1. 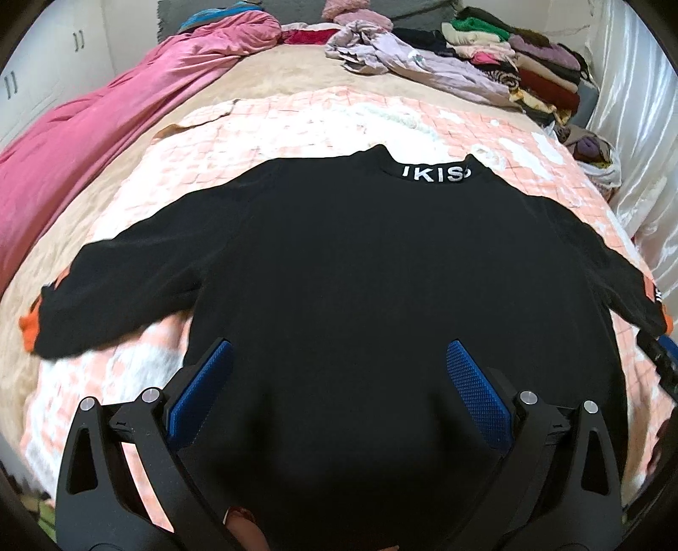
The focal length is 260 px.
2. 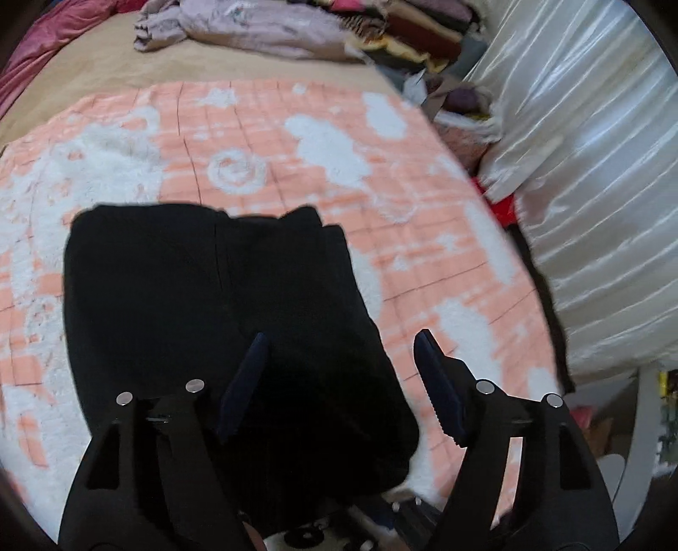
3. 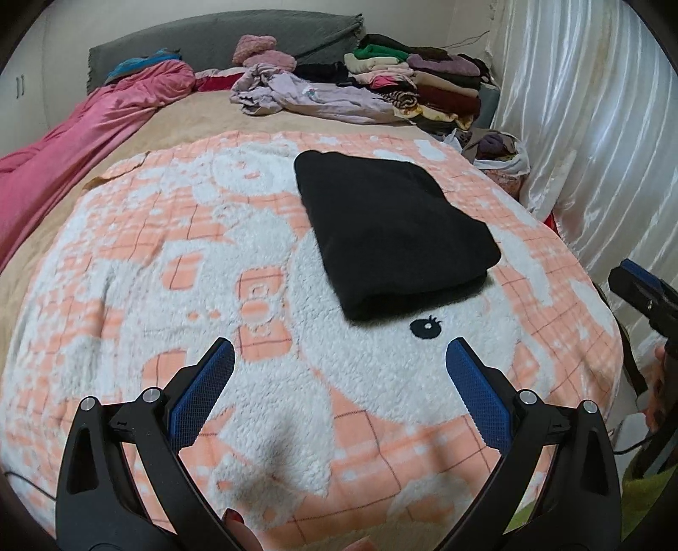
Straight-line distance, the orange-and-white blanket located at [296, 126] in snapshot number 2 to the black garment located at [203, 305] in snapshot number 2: 262 millimeters.
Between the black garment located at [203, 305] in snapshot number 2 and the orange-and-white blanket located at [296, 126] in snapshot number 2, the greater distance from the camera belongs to the orange-and-white blanket.
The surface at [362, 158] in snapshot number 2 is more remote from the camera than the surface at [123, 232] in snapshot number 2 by 162 millimeters.
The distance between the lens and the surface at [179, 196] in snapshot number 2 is 206 millimeters.
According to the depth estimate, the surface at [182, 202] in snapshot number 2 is 200 millimeters from the camera.
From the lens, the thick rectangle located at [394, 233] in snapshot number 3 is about 246 millimeters away.
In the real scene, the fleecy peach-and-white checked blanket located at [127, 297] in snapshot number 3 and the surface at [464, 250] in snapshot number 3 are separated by 365 millimeters, point to point.
